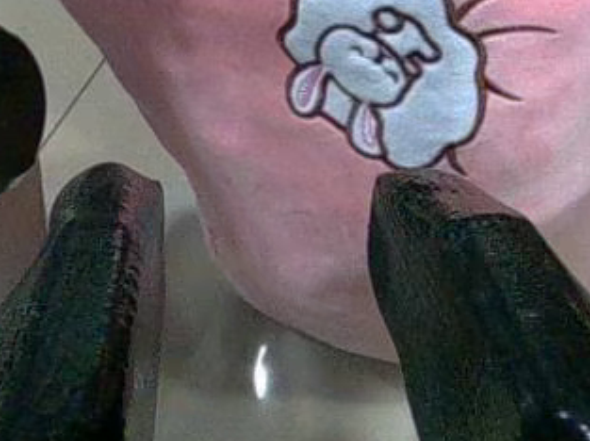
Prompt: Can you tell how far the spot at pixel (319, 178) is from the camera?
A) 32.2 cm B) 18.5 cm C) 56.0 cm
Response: A

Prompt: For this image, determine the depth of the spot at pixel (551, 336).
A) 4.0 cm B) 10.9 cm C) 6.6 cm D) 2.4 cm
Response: C

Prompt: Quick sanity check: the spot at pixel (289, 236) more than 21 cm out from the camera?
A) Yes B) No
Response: A

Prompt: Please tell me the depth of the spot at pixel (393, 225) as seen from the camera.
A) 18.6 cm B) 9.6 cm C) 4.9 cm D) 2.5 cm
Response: B

